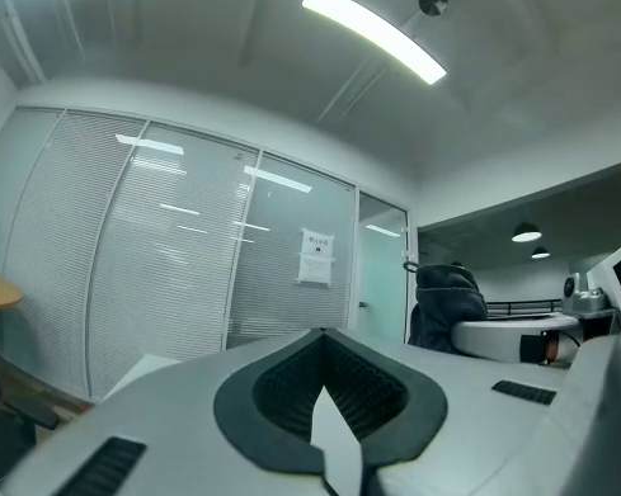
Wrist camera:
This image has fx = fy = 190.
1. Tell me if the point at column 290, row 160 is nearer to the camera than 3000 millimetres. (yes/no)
Yes
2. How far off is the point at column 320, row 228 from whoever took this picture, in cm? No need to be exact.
Estimated at 187 centimetres.
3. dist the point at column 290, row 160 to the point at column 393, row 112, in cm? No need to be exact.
I get 183 centimetres.
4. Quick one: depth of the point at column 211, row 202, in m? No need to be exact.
Around 1.46 metres.
